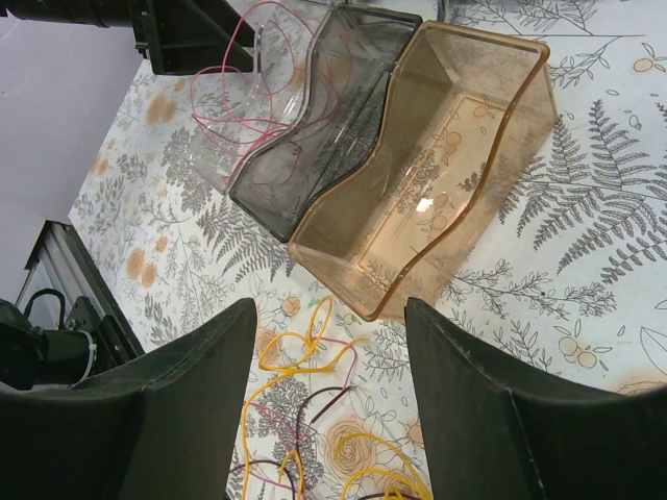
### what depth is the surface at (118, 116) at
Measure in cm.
63.2 cm from the camera.

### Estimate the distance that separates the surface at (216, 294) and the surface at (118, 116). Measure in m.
About 0.414 m apart.

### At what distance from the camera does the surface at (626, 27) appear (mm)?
It's roughly 232 mm from the lens.

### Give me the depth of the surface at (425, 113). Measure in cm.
It's about 28.2 cm away.

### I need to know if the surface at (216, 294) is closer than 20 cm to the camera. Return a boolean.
false

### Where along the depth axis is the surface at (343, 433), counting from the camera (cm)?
28.0 cm from the camera.

